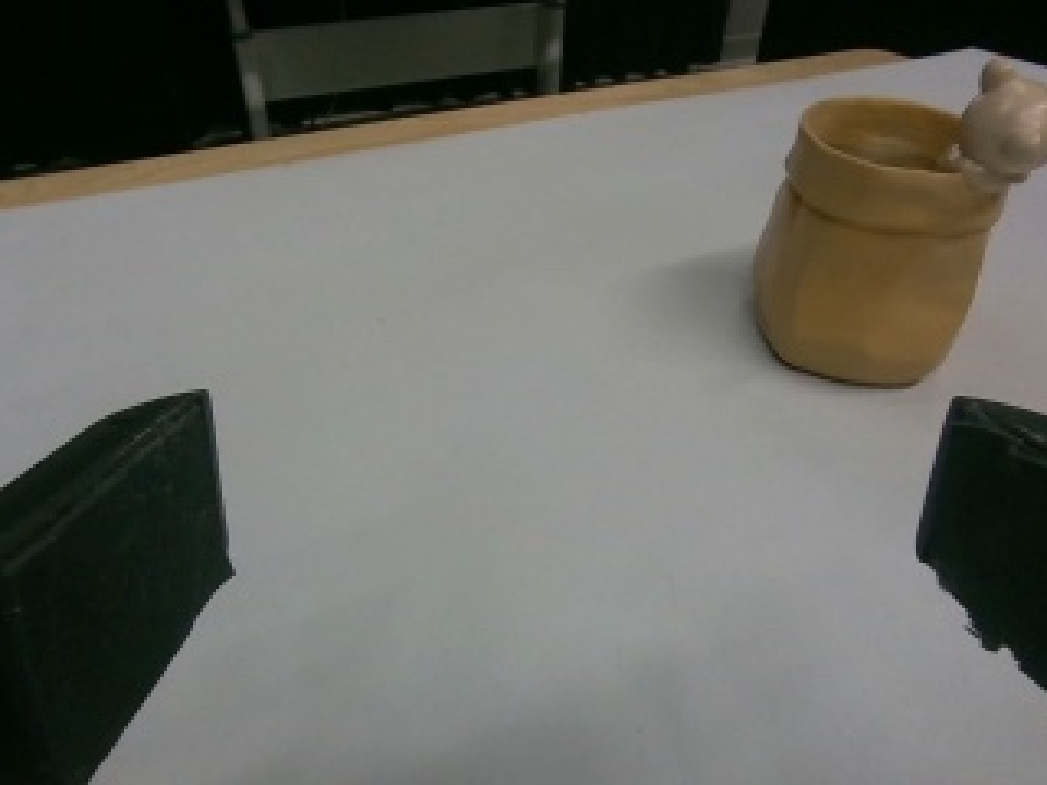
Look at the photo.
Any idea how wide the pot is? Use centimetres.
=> Just about 6.9 cm.
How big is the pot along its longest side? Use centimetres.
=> around 11.1 cm
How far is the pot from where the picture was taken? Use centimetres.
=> I'd say 22.8 cm.
